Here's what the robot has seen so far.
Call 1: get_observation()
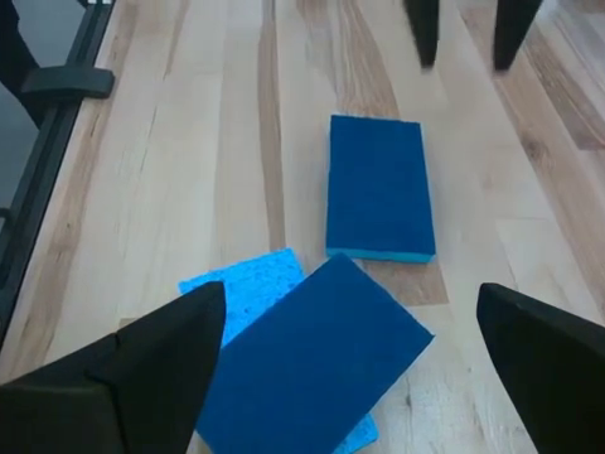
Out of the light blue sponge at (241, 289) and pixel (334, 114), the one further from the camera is pixel (334, 114).
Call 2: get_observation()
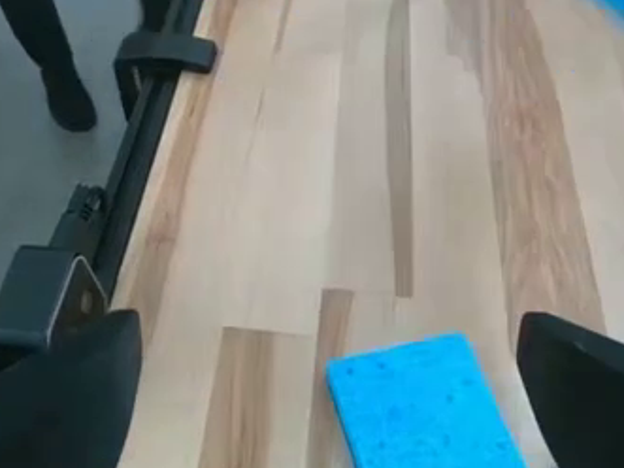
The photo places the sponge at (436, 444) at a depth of 10.0 inches.
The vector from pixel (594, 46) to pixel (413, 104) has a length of 5.5 inches.
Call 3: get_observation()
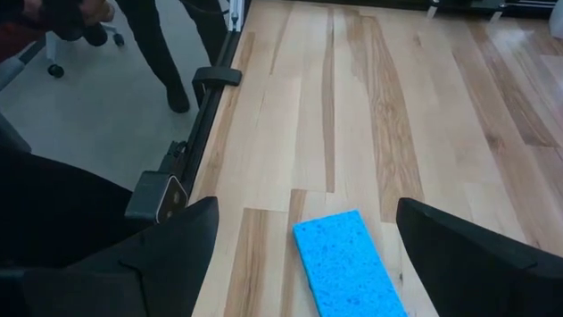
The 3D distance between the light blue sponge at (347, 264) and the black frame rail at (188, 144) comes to 8.3 inches.
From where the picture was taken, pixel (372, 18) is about 19.1 inches away.
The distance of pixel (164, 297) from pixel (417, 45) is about 19.2 inches.
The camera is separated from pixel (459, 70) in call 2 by 15.8 inches.
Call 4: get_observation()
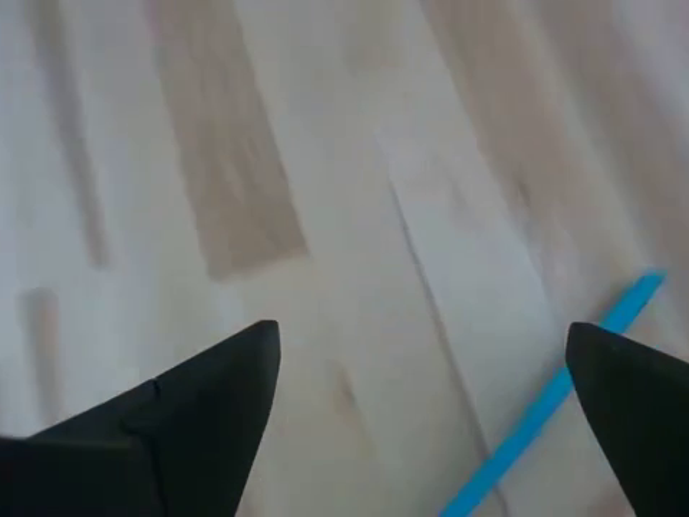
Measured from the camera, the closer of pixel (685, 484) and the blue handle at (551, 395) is pixel (685, 484).
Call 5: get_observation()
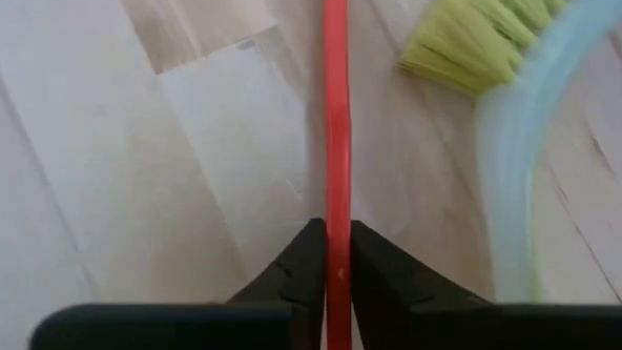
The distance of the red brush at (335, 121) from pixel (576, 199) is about 3.6 inches.
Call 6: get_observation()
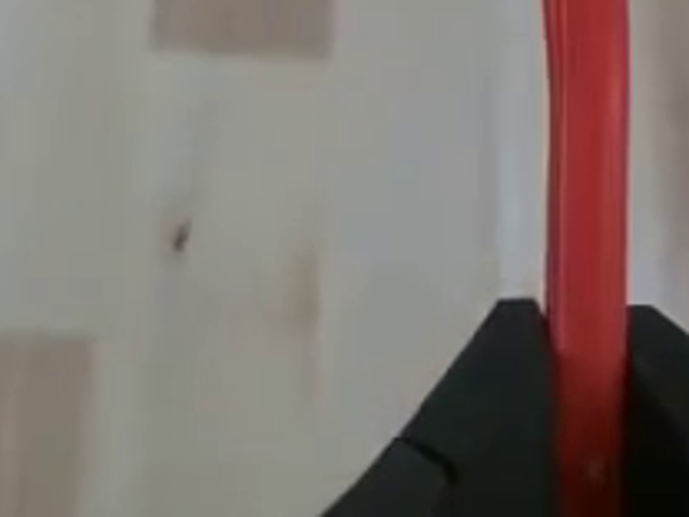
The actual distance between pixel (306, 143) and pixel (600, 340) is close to 7.9 inches.
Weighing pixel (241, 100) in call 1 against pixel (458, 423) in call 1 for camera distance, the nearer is pixel (458, 423) in call 1.
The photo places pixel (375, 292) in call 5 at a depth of 3.0 inches.
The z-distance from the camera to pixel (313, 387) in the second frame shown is 10.8 inches.
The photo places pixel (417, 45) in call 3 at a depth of 17.4 inches.
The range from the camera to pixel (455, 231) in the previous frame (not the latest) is 4.6 inches.
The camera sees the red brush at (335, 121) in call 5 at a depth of 4.2 inches.
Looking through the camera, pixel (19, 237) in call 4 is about 9.4 inches away.
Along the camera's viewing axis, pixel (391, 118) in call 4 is 8.5 inches out.
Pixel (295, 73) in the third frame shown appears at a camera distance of 16.0 inches.
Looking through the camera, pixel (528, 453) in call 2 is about 10.4 inches away.
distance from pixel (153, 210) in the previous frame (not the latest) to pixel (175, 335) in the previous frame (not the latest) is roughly 3.2 inches
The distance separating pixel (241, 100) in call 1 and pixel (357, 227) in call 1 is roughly 5.7 inches.
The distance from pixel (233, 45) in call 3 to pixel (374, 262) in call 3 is 14.1 inches.
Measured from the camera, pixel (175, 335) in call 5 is 1.4 inches away.
